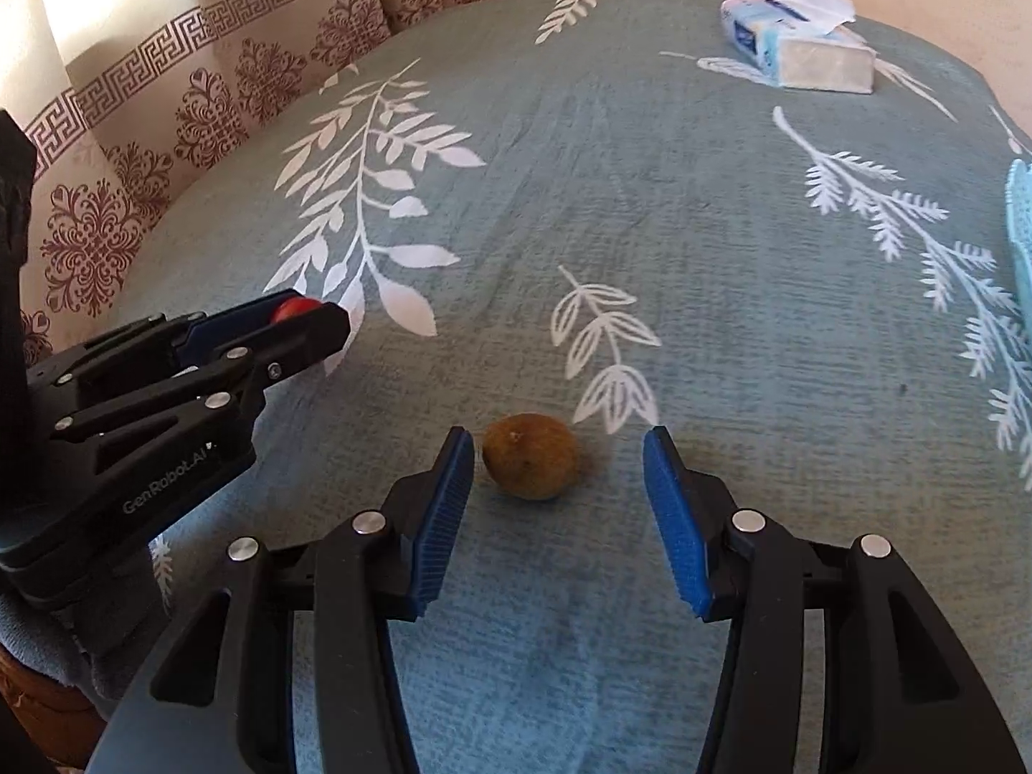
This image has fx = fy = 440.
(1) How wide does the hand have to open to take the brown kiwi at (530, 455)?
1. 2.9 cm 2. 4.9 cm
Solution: 1
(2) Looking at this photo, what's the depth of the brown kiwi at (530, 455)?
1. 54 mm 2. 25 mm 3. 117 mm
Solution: 3
